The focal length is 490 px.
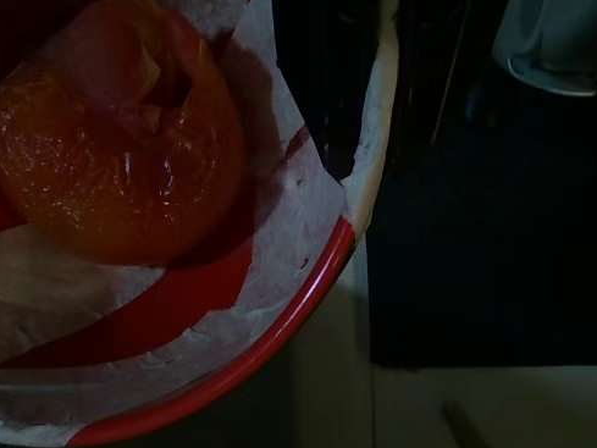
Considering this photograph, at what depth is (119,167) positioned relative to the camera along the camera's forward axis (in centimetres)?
14.9

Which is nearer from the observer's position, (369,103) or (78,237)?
(369,103)

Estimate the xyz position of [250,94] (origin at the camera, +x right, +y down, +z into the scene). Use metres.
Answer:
(-0.016, -0.045, 0.169)

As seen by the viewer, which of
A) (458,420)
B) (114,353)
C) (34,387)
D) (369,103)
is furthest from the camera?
(458,420)

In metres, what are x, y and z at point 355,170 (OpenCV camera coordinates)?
(0.009, -0.008, 0.075)

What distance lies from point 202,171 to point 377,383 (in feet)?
1.81

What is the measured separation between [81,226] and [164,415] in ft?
0.23

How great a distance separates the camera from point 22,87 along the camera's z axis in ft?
0.52

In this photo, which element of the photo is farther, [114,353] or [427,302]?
[427,302]

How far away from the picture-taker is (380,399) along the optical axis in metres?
0.64

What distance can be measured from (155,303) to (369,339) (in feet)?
1.62

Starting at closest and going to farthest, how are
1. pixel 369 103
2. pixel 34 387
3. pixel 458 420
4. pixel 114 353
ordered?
1. pixel 369 103
2. pixel 34 387
3. pixel 114 353
4. pixel 458 420

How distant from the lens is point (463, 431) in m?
0.56

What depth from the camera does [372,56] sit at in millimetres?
67

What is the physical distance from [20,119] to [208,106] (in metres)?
0.06

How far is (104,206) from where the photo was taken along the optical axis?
149mm

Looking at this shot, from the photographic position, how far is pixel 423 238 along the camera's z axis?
609 millimetres

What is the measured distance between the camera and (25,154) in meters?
0.15

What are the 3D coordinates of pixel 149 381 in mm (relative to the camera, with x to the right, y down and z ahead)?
(-42, 45, 138)

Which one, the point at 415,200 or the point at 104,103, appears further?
the point at 415,200

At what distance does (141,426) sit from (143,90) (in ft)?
0.32

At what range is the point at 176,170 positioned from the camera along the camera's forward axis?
15.0cm
